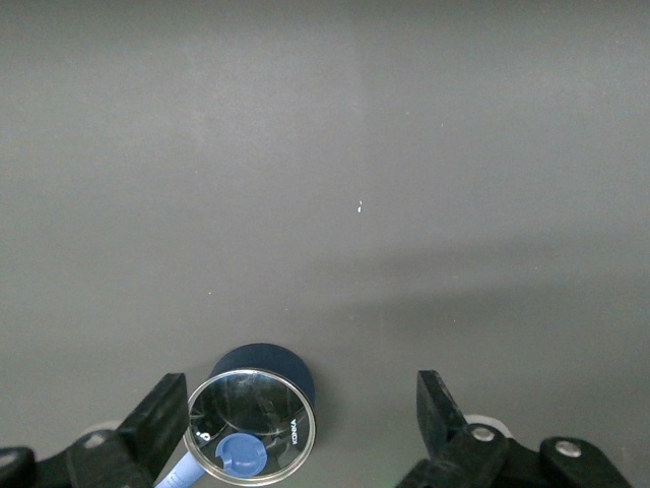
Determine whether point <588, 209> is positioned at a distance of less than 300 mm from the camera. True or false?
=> false
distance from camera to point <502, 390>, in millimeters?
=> 585 mm
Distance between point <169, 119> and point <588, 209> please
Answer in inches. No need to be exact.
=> 22 in
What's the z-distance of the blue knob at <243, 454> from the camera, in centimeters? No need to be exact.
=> 47 cm
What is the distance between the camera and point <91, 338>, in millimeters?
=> 572 mm
